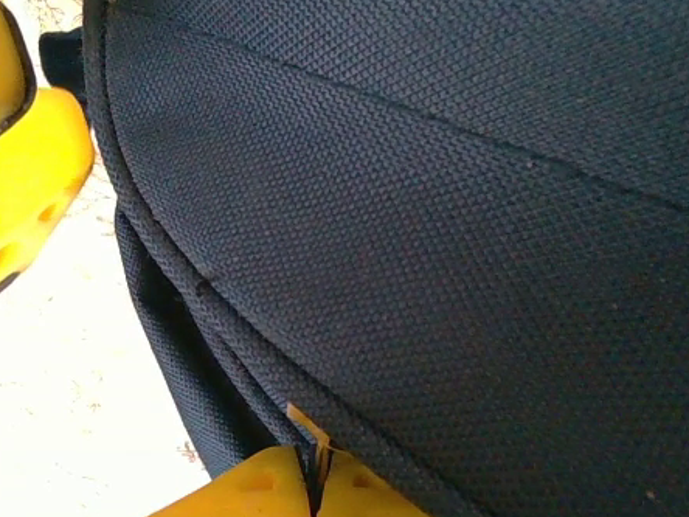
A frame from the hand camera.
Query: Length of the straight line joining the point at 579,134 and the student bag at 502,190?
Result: Somewhere around 1.0 cm.
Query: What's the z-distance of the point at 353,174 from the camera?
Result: Approximately 7.9 cm.
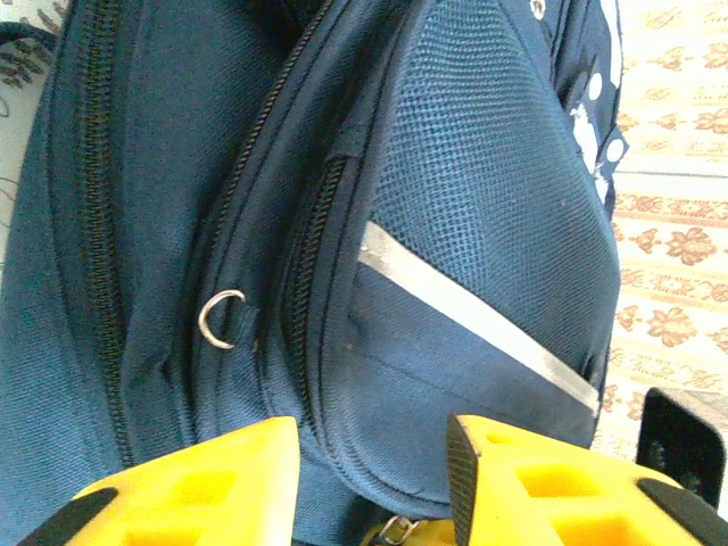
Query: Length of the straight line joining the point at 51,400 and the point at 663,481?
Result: Somewhere around 14.7 cm.
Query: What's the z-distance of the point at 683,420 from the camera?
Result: Approximately 13.3 cm.
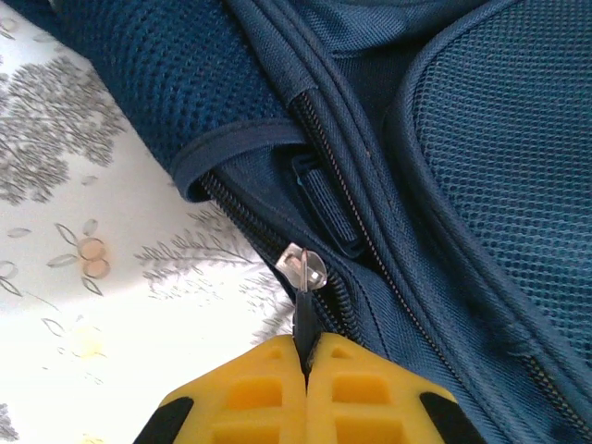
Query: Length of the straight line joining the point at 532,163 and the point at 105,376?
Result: Somewhere around 17.7 cm.
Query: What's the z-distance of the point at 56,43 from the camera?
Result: Approximately 15.2 cm.
